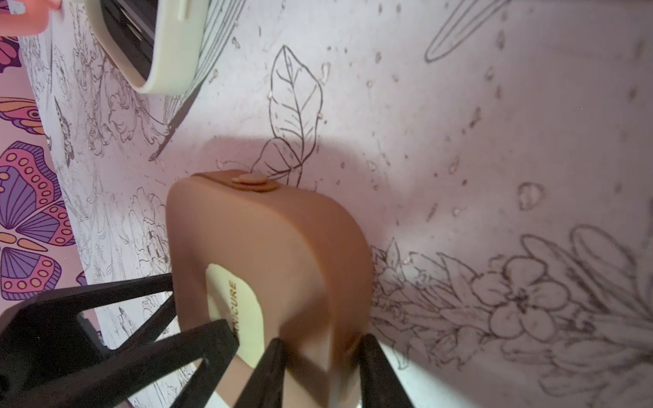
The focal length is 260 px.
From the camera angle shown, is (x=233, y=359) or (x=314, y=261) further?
(x=233, y=359)

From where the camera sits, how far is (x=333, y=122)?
0.09 meters

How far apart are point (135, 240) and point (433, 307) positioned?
0.920ft

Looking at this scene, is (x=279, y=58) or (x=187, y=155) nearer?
(x=279, y=58)

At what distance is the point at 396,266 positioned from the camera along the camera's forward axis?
0.297 feet

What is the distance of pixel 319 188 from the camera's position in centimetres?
10.4

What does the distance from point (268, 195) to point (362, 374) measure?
0.218 feet

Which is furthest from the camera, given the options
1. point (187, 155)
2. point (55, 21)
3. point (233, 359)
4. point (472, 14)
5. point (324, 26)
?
point (55, 21)

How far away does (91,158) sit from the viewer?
0.964 feet

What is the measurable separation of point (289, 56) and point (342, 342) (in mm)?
97

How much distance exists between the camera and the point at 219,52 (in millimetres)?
124

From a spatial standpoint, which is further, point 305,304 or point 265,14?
point 265,14

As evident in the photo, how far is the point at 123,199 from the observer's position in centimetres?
25.1

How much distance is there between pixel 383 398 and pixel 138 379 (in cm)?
8.2

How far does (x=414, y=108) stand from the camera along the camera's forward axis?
0.08 meters

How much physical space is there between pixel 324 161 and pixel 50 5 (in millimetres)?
349

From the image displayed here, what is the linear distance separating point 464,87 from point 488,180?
2.4 centimetres

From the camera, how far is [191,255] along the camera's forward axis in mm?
124

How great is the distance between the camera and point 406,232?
8.6 cm

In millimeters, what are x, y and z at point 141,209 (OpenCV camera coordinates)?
(-164, 5, 228)

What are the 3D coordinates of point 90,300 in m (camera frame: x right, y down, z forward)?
(-0.134, 0.051, 0.145)

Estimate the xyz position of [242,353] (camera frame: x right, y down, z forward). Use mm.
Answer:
(-37, 61, 115)

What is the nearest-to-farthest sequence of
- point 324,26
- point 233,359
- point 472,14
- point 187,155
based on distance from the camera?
point 472,14 → point 324,26 → point 233,359 → point 187,155
